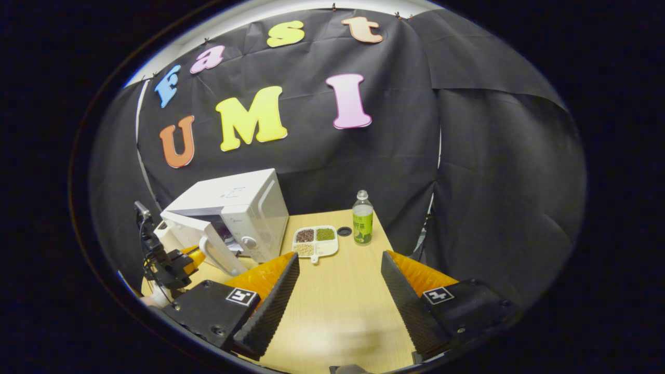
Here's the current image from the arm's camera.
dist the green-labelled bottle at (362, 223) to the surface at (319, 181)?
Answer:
Somewhere around 37.8cm.
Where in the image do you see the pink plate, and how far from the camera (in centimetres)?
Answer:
I can't find the pink plate in this picture.
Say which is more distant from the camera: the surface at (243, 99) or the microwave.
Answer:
It would be the surface at (243, 99).
